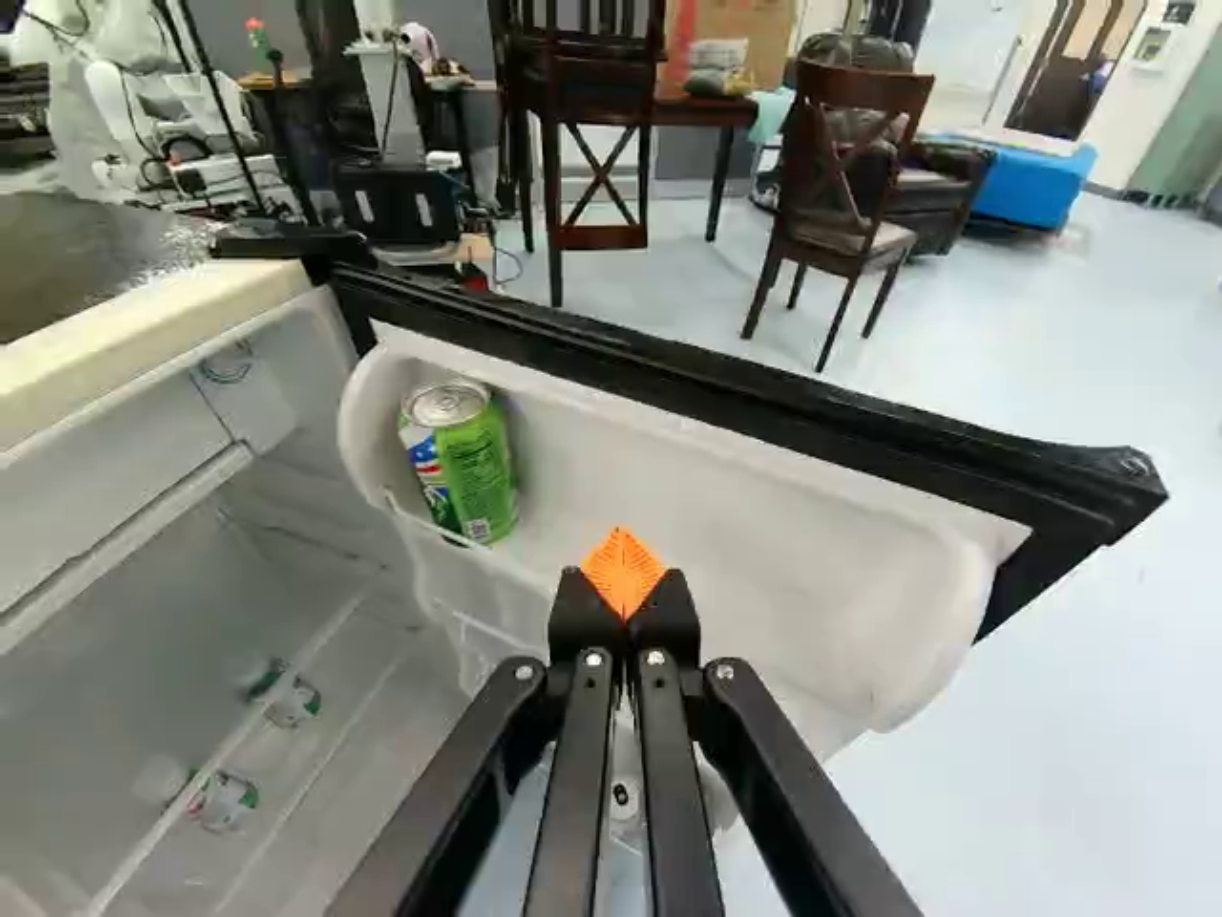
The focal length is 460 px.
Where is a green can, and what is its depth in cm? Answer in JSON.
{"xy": [451, 425], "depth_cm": 28.5}
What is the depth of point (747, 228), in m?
3.035
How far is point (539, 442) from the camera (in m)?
0.339
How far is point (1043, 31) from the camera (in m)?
3.561
